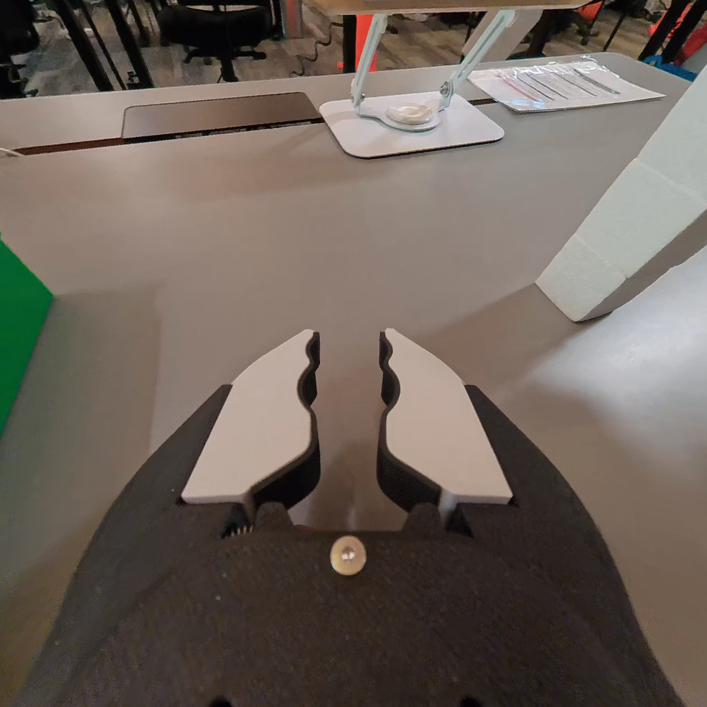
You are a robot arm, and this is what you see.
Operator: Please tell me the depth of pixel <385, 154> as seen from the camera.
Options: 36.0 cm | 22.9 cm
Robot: 36.0 cm
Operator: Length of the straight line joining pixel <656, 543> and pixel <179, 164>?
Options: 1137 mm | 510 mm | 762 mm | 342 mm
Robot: 510 mm
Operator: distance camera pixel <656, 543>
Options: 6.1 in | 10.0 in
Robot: 6.1 in
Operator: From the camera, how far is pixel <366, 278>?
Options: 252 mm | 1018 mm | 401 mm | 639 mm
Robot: 252 mm
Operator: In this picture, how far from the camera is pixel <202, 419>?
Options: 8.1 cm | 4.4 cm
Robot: 8.1 cm
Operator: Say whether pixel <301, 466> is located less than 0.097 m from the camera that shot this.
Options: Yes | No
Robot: Yes
